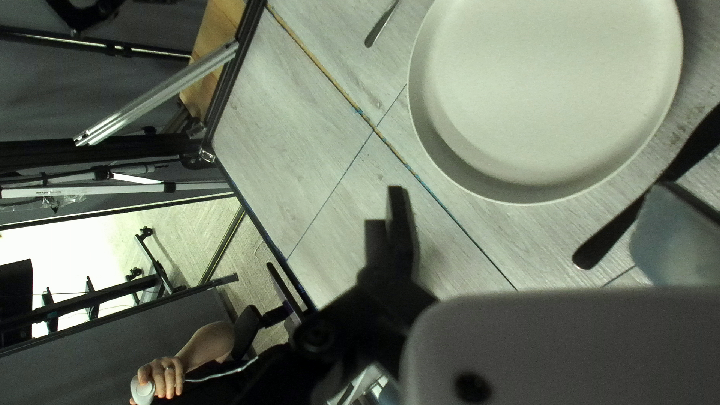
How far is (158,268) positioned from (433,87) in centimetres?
315.6

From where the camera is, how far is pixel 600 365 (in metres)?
0.070

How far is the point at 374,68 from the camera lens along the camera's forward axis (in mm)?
527

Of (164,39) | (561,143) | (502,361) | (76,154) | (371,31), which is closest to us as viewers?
(502,361)

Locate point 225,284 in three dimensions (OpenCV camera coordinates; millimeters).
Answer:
(-820, 525, 2573)

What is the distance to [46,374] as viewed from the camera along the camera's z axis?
6.058 feet

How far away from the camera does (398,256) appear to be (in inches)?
4.52

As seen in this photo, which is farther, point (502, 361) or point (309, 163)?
point (309, 163)

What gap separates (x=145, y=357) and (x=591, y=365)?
244.5 centimetres

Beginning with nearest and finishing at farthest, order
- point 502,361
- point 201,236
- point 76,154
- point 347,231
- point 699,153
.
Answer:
point 502,361 → point 699,153 → point 347,231 → point 76,154 → point 201,236

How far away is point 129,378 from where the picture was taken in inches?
78.96

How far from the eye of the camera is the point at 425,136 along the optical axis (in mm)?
476

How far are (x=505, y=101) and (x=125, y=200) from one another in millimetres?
1498

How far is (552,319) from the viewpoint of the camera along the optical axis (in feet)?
0.259

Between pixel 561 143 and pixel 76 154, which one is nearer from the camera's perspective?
pixel 561 143

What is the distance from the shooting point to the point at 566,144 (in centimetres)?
39.1

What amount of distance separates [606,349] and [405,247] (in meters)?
0.055

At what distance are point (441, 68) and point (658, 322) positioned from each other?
42.4 centimetres

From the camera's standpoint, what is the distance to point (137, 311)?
7.217 ft

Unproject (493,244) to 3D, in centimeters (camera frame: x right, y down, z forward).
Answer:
(15.7, 4.9, 46.1)

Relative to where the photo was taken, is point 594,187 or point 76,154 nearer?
point 594,187

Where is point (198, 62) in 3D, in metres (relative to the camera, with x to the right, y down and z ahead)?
(-0.259, -0.231, 0.676)

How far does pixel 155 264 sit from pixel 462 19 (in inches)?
127.64
